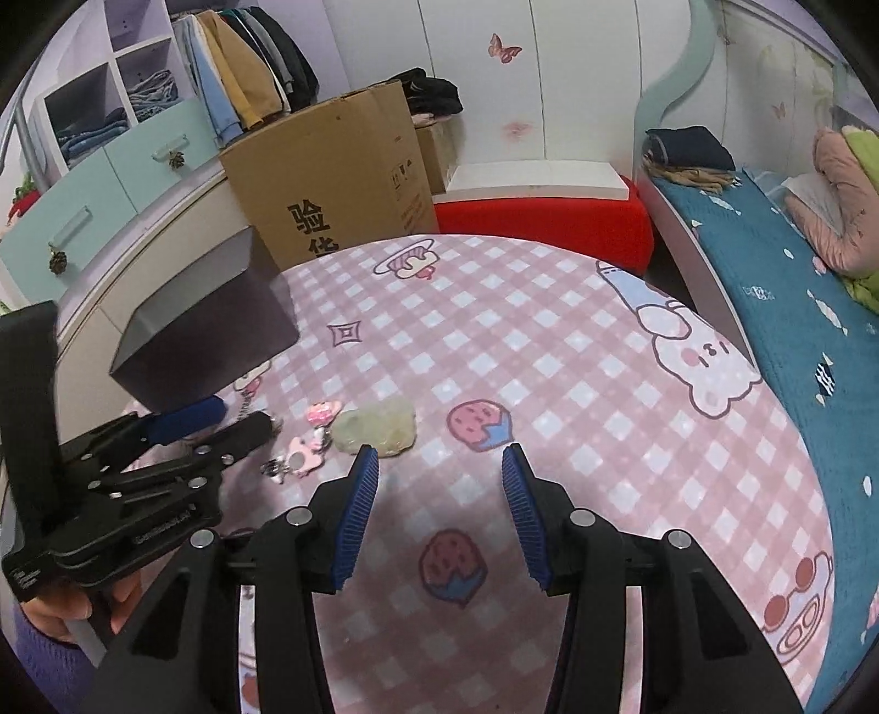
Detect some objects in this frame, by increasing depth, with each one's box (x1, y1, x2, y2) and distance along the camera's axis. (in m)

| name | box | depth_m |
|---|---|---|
| pink charm keychain | [286, 437, 324, 478] | 0.159 |
| dark gray box | [110, 227, 299, 412] | 0.184 |
| brown cardboard box | [220, 82, 438, 270] | 0.657 |
| black folded clothing | [388, 68, 463, 116] | 0.825 |
| brown cardboard box | [416, 121, 457, 195] | 0.965 |
| white flat box | [434, 160, 629, 204] | 0.986 |
| red storage box | [435, 177, 654, 276] | 0.991 |

